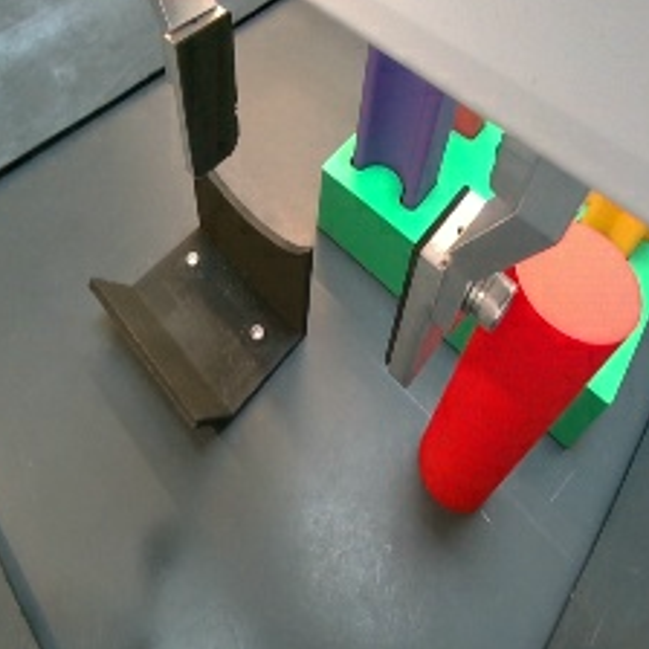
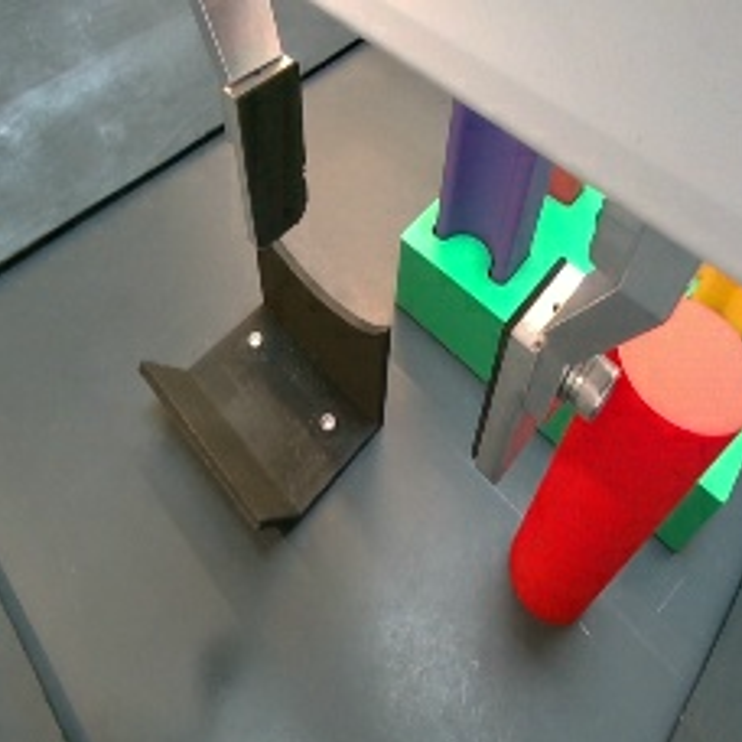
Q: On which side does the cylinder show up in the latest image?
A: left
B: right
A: B
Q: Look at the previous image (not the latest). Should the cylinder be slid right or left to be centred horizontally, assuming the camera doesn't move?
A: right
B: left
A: B
